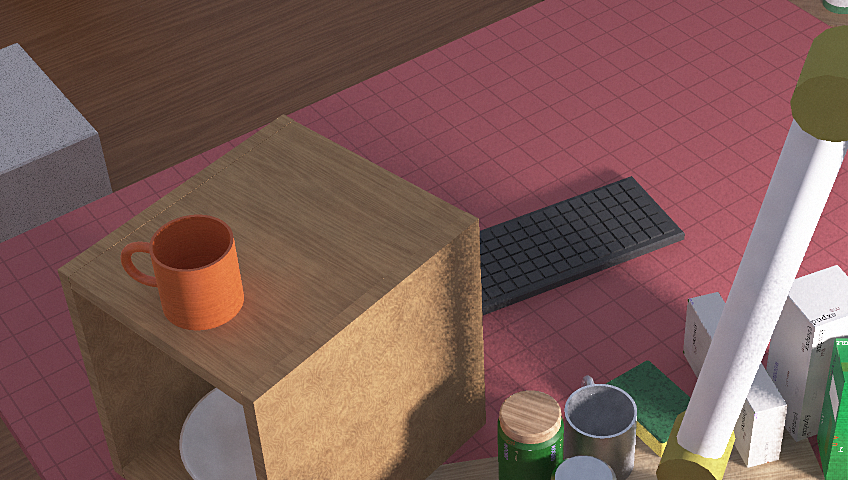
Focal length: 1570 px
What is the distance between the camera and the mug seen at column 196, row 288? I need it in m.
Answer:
roughly 1.45 metres
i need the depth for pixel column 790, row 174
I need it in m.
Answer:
roughly 1.30 metres
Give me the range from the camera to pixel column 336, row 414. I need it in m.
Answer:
roughly 1.54 metres
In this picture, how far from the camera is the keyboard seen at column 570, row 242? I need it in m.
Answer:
roughly 1.99 metres
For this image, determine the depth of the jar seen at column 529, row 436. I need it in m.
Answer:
roughly 1.59 metres
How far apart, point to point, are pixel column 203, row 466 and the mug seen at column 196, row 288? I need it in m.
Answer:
roughly 0.34 metres
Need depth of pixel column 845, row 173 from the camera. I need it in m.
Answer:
roughly 2.09 metres
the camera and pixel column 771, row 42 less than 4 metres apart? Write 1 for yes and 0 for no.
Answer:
1
